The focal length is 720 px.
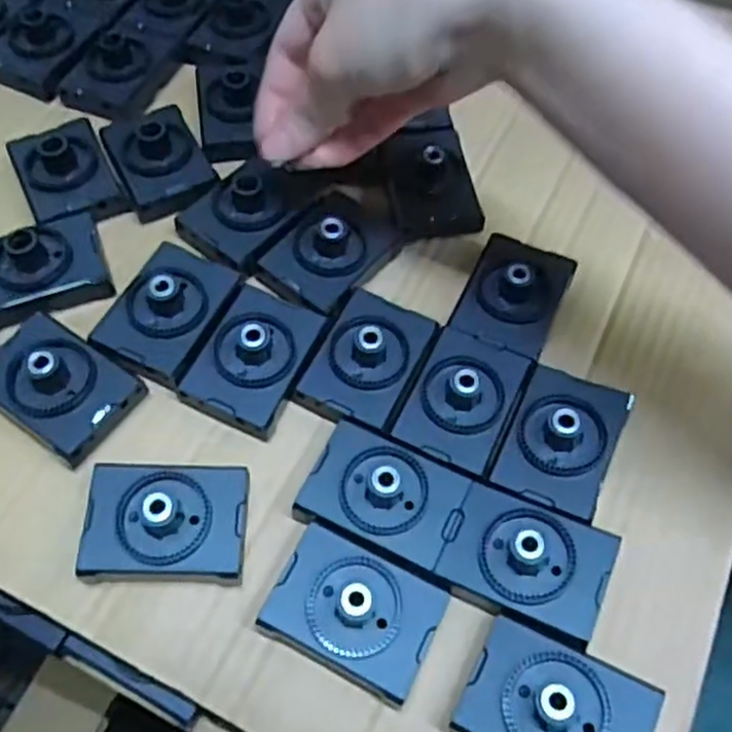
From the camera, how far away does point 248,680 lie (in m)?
0.259

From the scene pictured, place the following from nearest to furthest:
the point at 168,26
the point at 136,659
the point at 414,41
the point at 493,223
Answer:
the point at 414,41, the point at 136,659, the point at 493,223, the point at 168,26

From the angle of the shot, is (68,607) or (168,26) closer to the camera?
(68,607)

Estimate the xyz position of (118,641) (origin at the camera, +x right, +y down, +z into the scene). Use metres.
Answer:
(-0.090, 0.100, 0.262)

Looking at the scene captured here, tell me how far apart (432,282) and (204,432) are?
0.412 feet

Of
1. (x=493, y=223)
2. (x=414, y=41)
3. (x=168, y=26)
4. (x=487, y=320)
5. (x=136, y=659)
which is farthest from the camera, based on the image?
(x=168, y=26)

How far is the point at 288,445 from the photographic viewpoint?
301mm

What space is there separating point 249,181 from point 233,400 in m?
0.103

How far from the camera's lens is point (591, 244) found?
0.355 meters

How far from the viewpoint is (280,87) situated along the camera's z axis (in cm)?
30.3

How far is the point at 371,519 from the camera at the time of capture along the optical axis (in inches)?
10.71

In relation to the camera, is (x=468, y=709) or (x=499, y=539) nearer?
(x=468, y=709)

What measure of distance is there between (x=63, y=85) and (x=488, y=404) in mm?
274

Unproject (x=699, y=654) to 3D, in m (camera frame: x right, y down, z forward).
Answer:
(0.116, 0.100, 0.251)

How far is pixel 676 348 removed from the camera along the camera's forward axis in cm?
31.8

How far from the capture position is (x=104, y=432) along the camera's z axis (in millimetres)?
285

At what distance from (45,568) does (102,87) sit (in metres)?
0.245

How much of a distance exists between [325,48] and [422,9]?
4.1cm

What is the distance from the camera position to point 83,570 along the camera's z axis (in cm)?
25.9

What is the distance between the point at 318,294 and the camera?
319 mm

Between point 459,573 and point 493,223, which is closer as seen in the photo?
point 459,573

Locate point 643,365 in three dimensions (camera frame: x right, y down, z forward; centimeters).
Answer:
(12.1, 0.0, 31.6)

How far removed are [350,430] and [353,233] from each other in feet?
0.323
